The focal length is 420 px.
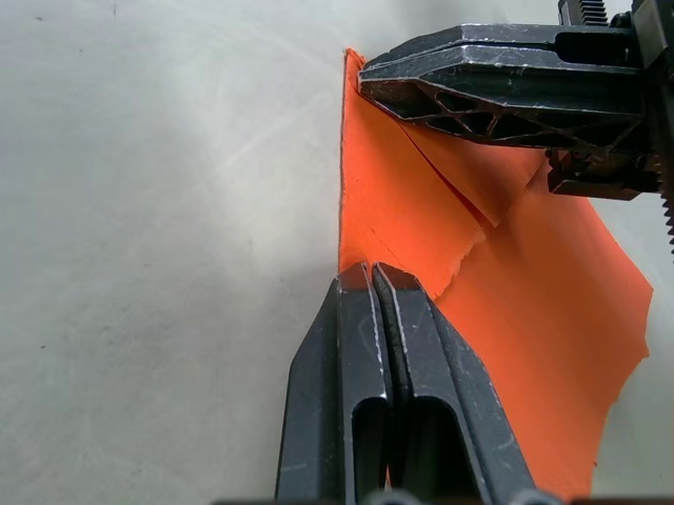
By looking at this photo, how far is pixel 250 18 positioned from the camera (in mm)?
115

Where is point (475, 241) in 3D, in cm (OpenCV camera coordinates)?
(4.3, -0.3, 12.9)

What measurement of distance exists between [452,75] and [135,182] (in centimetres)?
8.8

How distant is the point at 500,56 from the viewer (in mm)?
110

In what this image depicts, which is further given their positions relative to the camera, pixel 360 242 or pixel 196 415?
pixel 360 242

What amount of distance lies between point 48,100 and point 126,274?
0.127ft

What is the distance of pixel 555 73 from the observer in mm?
106

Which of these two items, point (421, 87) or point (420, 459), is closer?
point (420, 459)

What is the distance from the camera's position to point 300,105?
11.5 centimetres

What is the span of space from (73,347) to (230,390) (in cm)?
3.0

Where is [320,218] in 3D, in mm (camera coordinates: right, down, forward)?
(-4, -9, 109)

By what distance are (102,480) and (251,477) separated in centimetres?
2.7

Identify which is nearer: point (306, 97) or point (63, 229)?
point (63, 229)

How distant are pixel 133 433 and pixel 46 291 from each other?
3.0 cm

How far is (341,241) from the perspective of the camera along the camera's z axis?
10.9 centimetres

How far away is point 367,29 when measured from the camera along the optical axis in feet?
0.45

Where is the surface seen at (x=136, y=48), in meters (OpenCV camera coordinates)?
(-0.047, -0.047, 0.095)

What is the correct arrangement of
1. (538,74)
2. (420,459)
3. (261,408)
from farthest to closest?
(538,74) > (261,408) > (420,459)

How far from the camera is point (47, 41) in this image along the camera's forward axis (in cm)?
8.6

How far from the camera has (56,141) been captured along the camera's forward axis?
0.08 m

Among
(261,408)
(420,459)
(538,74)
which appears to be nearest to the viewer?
(420,459)

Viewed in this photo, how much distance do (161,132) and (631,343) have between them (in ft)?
0.60

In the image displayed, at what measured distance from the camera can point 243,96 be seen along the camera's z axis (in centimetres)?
10.7
